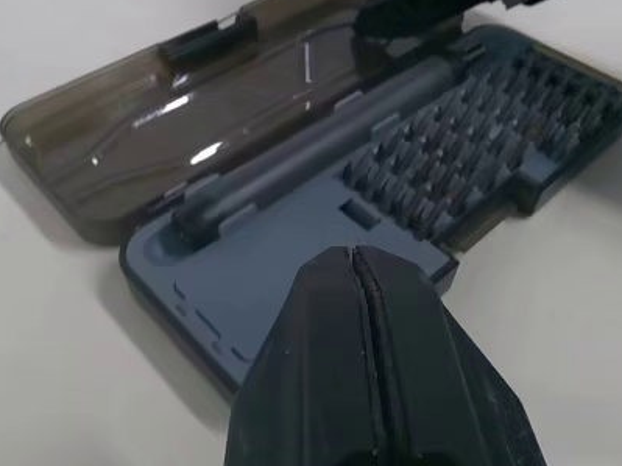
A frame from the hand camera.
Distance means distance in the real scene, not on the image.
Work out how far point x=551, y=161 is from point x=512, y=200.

Somewhere around 0.021 meters.

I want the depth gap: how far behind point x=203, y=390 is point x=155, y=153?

About 0.063 meters further away.

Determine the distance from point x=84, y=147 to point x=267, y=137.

Straight line: 0.077 meters.

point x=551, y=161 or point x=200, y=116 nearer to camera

That's point x=551, y=161.

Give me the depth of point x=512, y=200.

I'd say 0.234 meters.

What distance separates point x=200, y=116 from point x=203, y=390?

Estimated: 0.128 meters.

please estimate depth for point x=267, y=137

It's 0.259 meters away.

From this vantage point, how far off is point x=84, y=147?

0.256 meters from the camera.

